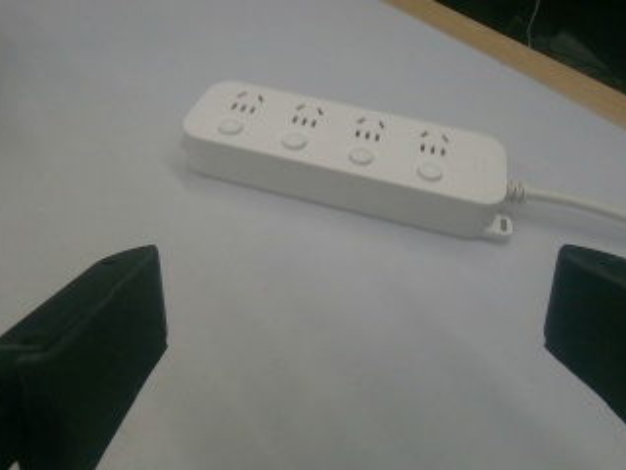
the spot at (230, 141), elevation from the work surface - 3.2 cm.
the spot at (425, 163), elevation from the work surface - 3.3 cm.
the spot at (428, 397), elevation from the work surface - 0.0 cm.
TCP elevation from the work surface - 10.7 cm.
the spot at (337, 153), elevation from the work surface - 3.1 cm.
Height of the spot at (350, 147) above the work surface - 3.1 cm.
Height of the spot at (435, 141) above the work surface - 3.2 cm.
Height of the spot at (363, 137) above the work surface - 3.2 cm.
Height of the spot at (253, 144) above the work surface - 3.2 cm.
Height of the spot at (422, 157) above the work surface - 3.2 cm.
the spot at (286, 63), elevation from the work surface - 0.0 cm.
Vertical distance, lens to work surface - 19.7 cm.
